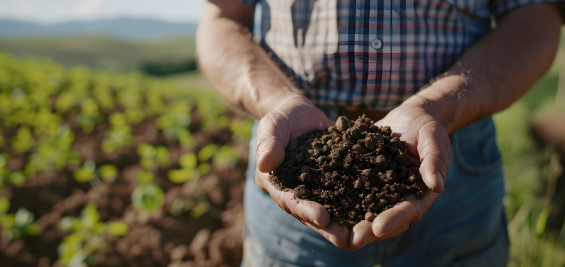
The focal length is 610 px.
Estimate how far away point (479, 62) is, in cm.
72.1
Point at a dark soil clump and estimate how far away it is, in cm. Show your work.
Location: (349, 170)
Edges: (271, 172), (419, 174)
Size in pixels = √((419 − 271)² + (174 − 172)²) = 148 px
Actual size ≈ 16.0 cm
Depth = focal length × actual size ÷ size in pixels = 610 × 16.0 ÷ 148 = 65.9 cm
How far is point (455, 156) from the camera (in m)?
0.74
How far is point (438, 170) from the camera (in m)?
0.59
